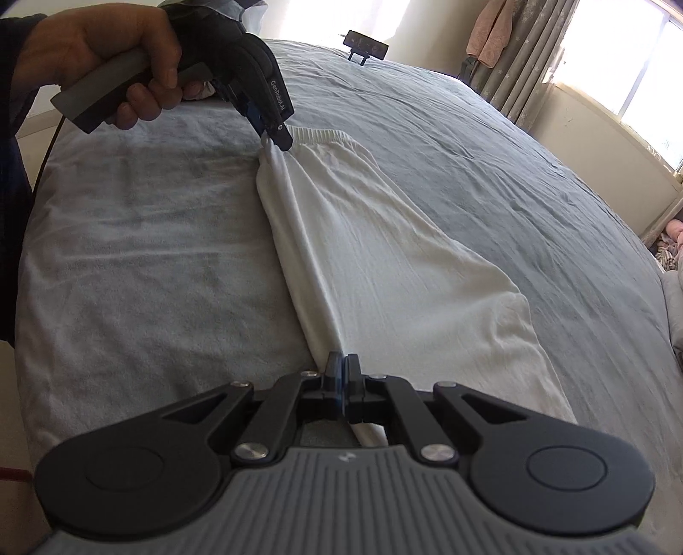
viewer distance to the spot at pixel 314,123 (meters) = 0.398
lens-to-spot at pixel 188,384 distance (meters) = 0.138
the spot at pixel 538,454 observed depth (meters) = 0.049
